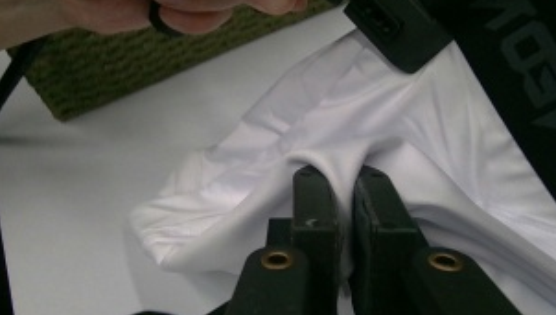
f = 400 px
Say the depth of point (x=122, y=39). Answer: Approximately 334 millimeters.
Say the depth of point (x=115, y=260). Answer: Approximately 255 millimeters.
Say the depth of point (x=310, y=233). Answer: Approximately 73 millimeters.
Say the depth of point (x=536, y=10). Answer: Approximately 137 millimeters.
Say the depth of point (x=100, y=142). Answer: Approximately 329 millimeters.
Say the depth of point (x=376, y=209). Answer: Approximately 77 millimeters.
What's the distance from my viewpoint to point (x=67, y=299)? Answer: 240 millimeters from the camera.
